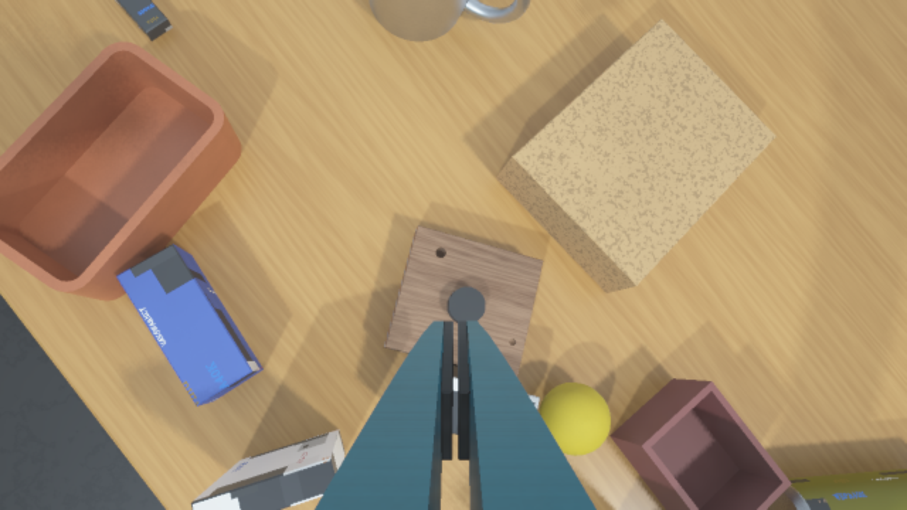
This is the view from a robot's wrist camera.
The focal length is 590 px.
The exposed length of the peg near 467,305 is 1 centimetre.
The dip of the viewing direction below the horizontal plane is 77 deg.
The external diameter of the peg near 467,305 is 2 centimetres.
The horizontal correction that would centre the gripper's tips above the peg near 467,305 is 5 centimetres.
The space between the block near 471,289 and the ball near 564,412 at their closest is 2 centimetres.
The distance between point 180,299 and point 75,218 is 9 centimetres.
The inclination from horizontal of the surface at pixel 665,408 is 90 deg.
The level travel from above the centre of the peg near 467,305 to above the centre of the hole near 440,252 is 4 centimetres.
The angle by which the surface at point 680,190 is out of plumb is 90 deg.
